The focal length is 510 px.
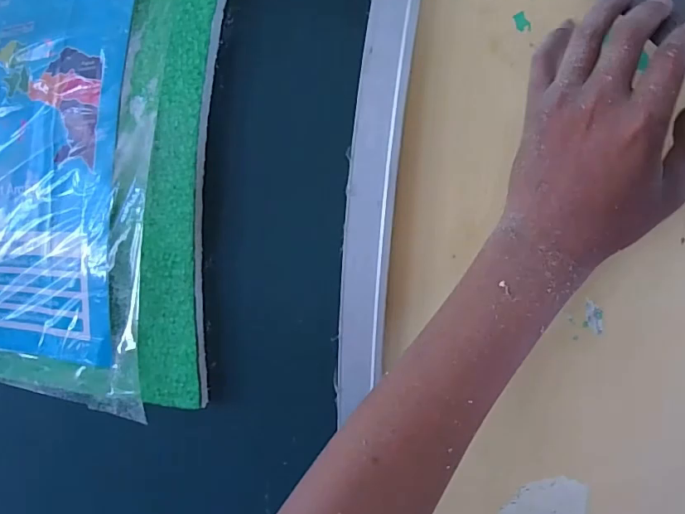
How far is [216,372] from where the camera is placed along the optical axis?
0.982 feet

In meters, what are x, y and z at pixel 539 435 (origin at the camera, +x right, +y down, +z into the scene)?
(0.123, 0.114, 0.294)

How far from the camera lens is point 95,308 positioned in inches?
10.88

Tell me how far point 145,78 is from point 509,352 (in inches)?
9.45

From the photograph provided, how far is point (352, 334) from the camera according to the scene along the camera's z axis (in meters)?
0.282

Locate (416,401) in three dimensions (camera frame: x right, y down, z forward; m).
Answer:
(0.031, 0.062, 0.212)

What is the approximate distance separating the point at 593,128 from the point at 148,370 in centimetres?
27.5

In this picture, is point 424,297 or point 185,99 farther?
point 424,297

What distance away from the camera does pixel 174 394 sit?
29.1 cm

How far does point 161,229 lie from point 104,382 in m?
0.099

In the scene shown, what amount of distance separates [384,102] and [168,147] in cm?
11.7

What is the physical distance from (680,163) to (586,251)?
0.069m

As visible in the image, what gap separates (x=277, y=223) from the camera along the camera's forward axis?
278mm

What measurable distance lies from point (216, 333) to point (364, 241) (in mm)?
104

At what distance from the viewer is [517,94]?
0.254 meters

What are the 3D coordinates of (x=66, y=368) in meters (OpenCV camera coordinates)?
(-0.178, 0.061, 0.283)

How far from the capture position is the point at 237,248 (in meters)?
0.285

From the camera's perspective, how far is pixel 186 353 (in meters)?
0.284

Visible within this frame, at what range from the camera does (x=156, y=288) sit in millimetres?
279
